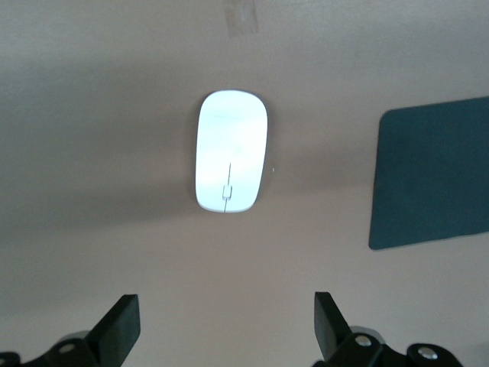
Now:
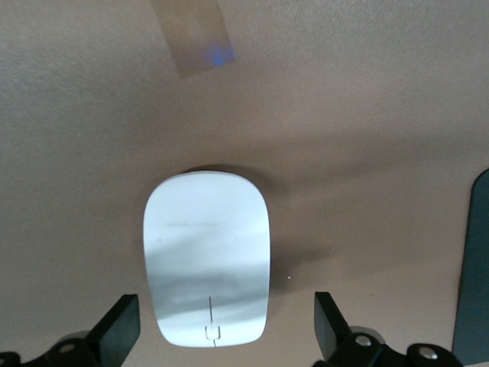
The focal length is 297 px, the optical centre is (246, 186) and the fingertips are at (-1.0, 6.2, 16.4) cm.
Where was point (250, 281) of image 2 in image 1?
[254, 156]
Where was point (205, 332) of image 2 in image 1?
[223, 191]
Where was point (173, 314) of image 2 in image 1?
[208, 173]
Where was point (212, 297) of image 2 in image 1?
[231, 164]
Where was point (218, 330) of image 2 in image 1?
[231, 190]
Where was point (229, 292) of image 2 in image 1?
[242, 160]
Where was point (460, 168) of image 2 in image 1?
[373, 108]
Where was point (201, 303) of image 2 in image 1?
[224, 167]
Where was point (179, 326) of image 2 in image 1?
[207, 184]
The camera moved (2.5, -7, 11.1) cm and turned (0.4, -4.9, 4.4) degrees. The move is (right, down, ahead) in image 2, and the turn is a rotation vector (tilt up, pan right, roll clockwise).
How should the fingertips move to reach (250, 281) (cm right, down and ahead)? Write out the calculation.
Match in image 1: (254, 156)
Lens distortion: small
With the camera's turn undone = (254, 156) rotated by (-0.4, 4.9, -4.4) degrees = (277, 156)
Disparity in y = 156 - 281 = -125 px
Pixels from centre = 156 - 186 = -30 px
Depth = (focal length * move down - pixels from centre * move ahead) / disparity = (297 * (-7) - (-30) * 11.1) / (-125) = (-2079 - (-333)) / (-125) = -1746 / (-125) = 14.0 cm
Right of the camera = (x - centre x) * depth / focal length = (250 - 246) * 14.0 / 297 = 0.2 cm
Down from the camera = (y - centre y) * depth / focal length = (281 - 186) * 14.0 / 297 = 4.5 cm
From the fingertips = (right, down, depth) - fingertips = (0.2, 4.5, 14.0) - (-1.0, 6.2, 16.4) = (1.2, -1.7, -2.4) cm
Between the fingers? no
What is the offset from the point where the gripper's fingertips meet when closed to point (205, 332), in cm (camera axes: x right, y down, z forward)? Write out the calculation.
Match in image 1: (223, 191)
Lens distortion: small
With the camera's turn undone = (223, 191) rotated by (-0.4, 4.9, -4.4) degrees = (249, 194)
Disparity in y = 194 - 332 = -138 px
Pixels from centre = 194 - 186 = 8 px
Depth = (focal length * move down - pixels from centre * move ahead) / disparity = (297 * (-7) - 8 * 11.1) / (-138) = (-2079 - 88.8) / (-138) = -2167.8 / (-138) = 15.7 cm
Right of the camera = (x - centre x) * depth / focal length = (205 - 246) * 15.7 / 297 = -2.2 cm
Down from the camera = (y - centre y) * depth / focal length = (332 - 186) * 15.7 / 297 = 7.7 cm
From the fingertips = (right, down, depth) - fingertips = (-2.2, 7.7, 15.7) - (-1.0, 6.2, 16.4) = (-1.2, 1.5, -0.7) cm
Between the fingers? maybe
